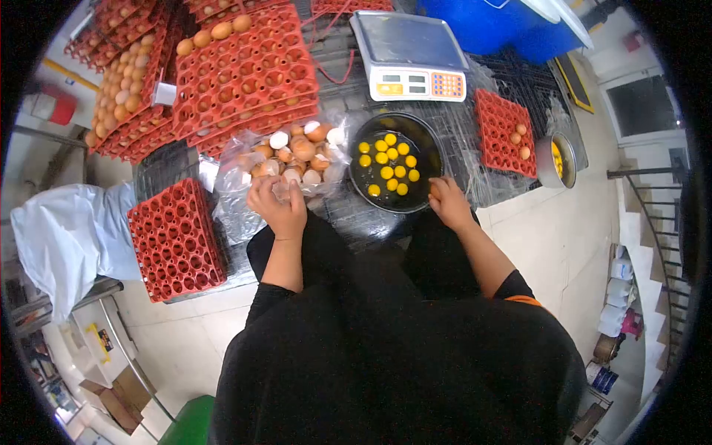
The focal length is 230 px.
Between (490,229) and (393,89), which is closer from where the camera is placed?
(393,89)

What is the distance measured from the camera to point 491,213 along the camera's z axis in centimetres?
79.3

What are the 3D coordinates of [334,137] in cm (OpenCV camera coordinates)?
(-3.1, -19.7, 47.7)

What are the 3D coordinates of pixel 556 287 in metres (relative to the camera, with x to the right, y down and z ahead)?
(1.347, 0.398, 0.976)

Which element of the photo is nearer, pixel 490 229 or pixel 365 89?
pixel 365 89

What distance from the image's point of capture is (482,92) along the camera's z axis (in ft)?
1.98

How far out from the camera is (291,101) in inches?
14.79

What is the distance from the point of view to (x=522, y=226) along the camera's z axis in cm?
84.8

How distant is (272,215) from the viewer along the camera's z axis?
0.34 meters

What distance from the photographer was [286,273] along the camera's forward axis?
0.35 meters

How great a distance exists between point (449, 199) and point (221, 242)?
600mm

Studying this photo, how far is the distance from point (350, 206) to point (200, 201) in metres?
0.42

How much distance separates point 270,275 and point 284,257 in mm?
38

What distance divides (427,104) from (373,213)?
0.40 meters

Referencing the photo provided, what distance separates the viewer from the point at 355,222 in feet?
2.04

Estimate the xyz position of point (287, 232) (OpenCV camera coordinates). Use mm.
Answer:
(-99, 9, 359)

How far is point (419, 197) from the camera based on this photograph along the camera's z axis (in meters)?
0.63

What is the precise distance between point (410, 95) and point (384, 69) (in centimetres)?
10.9

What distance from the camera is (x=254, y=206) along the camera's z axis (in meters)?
0.35

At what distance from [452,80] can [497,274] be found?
590mm
